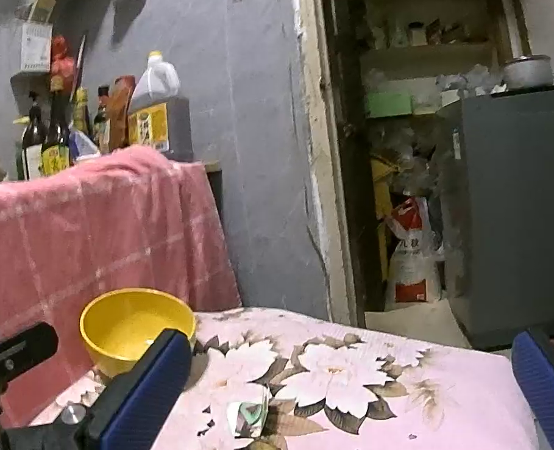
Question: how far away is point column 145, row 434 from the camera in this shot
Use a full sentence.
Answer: Along the camera's viewing axis, point column 145, row 434 is 8.2 centimetres out.

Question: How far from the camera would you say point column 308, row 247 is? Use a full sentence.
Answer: Looking through the camera, point column 308, row 247 is about 80.8 centimetres away.

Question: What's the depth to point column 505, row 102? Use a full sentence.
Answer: The z-distance from the camera to point column 505, row 102 is 91.1 centimetres.

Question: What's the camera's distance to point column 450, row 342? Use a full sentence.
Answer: Along the camera's viewing axis, point column 450, row 342 is 122.4 centimetres out.

